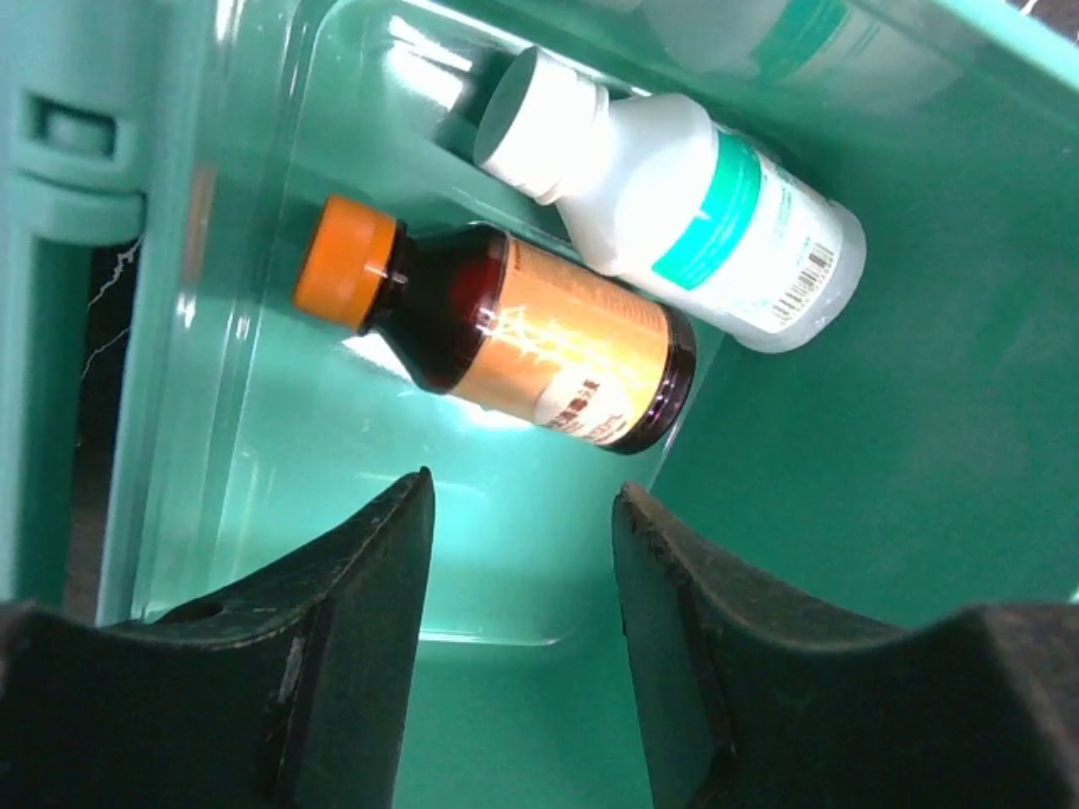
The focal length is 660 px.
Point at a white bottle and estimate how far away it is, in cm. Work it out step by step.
Location: (676, 209)
Edges: (616, 277), (716, 127)
Apparent size = √((716 − 616)² + (277 − 127)²) = 180 px
Actual size ≈ 4.3 cm
Distance from the camera = focal length × actual size ÷ apparent size = 660 × 4.3 ÷ 180 = 15.8 cm
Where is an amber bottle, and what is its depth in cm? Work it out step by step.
Location: (496, 324)
Edges: (472, 401), (525, 242)
Apparent size = √((525 − 472)² + (401 − 242)²) = 168 px
Actual size ≈ 4.2 cm
Distance from the camera = focal length × actual size ÷ apparent size = 660 × 4.2 ÷ 168 = 16.5 cm
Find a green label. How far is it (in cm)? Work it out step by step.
Location: (717, 228)
Edges: (682, 285), (749, 147)
Apparent size = √((749 − 682)² + (285 − 147)²) = 153 px
Actual size ≈ 3.8 cm
Distance from the camera = focal length × actual size ÷ apparent size = 660 × 3.8 ÷ 153 = 16.4 cm
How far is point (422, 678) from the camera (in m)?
0.245
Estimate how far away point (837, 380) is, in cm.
19.7
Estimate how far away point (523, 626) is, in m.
0.262
